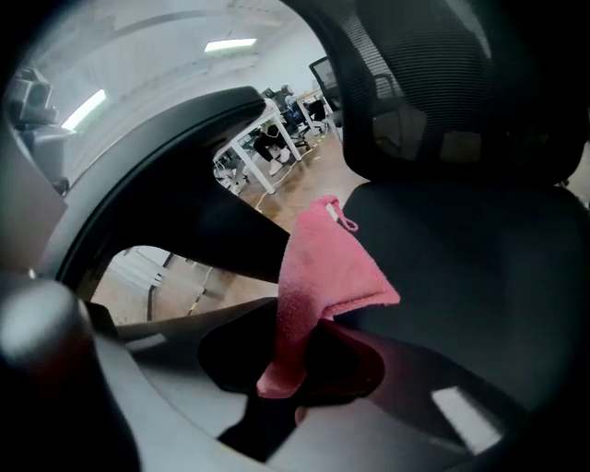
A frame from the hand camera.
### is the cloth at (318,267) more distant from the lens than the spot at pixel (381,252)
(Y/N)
N.

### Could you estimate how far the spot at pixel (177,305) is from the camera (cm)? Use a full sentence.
Seen from the camera, the spot at pixel (177,305) lies at a depth of 115.5 centimetres.

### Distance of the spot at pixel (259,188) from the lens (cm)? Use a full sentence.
From where the picture was taken, the spot at pixel (259,188) is about 184.6 centimetres away.

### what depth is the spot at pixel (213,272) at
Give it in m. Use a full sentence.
Measured from the camera, the spot at pixel (213,272) is 1.207 metres away.

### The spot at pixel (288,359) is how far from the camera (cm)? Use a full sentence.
In this image, the depth of the spot at pixel (288,359) is roughly 7.6 centimetres.

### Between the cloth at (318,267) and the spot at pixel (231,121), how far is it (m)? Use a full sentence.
Measured point to point, the spot at pixel (231,121) and the cloth at (318,267) are 0.106 metres apart.

